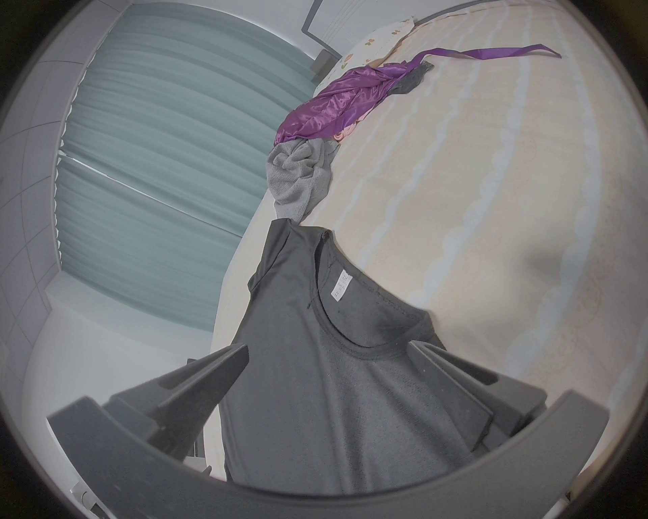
please estimate depth for the spot at (326, 396)
[centimetres]
Answer:
14.6cm
For this image, determine the depth of the spot at (201, 151). [centimetres]
Answer:
110.5cm
How much is the distance from the spot at (403, 167) to the spot at (188, 327) (centimetres)?
Answer:
295.4cm
What's the camera depth reading for the spot at (400, 188) (centimetres)?
Answer:
17.4cm
Identify the one closer to the camera: the spot at (259, 365) or the spot at (461, 303).
Answer:
The spot at (461, 303)
Looking at this photo, what's the depth of the spot at (403, 167) (centimetres)?
Answer:
18.0cm
How far are the spot at (326, 396) and the spot at (461, 303) from each other (centimetres)?
Answer:
14.7cm
Work out how far the spot at (188, 327) is from the camera's viewpoint. [centimetres]
Answer:
202.6cm
